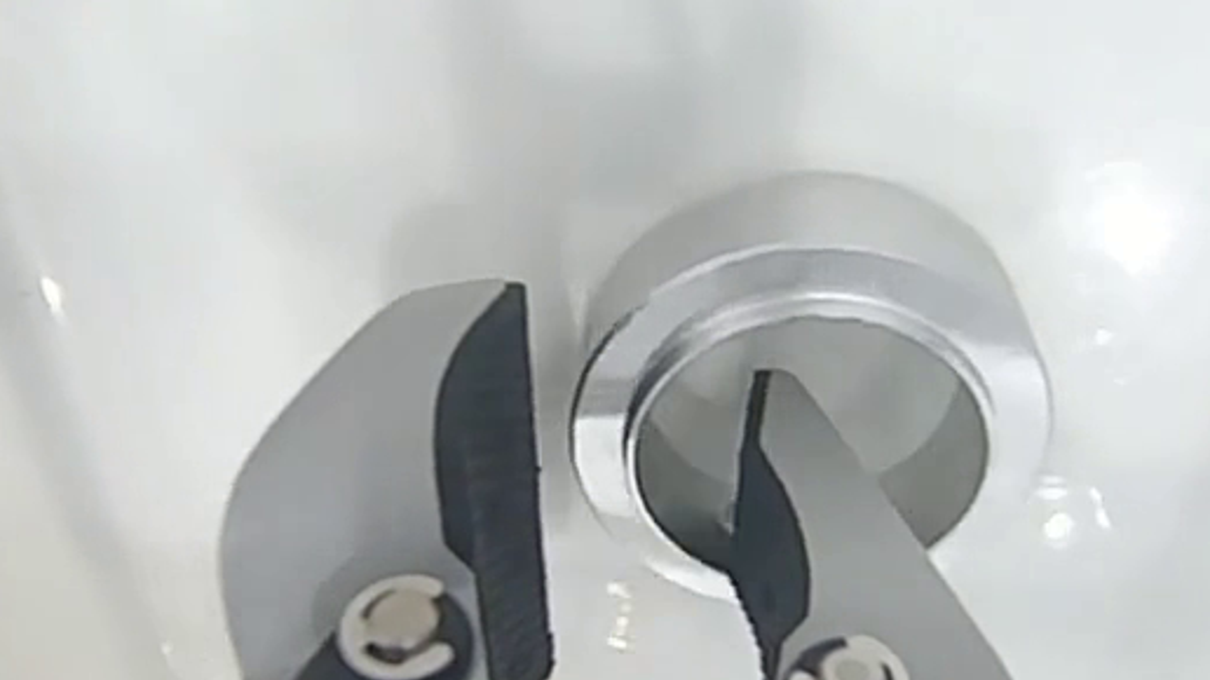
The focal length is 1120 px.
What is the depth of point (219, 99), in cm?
10.9
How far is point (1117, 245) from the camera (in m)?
0.112
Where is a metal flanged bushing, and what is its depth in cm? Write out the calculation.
Location: (847, 284)
Opposite edges: (572, 426), (1025, 324)
Apparent size = sqrt((1025 - 572)^2 + (426 - 324)^2) = 464 px
True size ≈ 4.7 cm
Distance = focal length * true size / apparent size = 1120 * 4.7 / 464 = 11.3 cm
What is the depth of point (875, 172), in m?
0.109
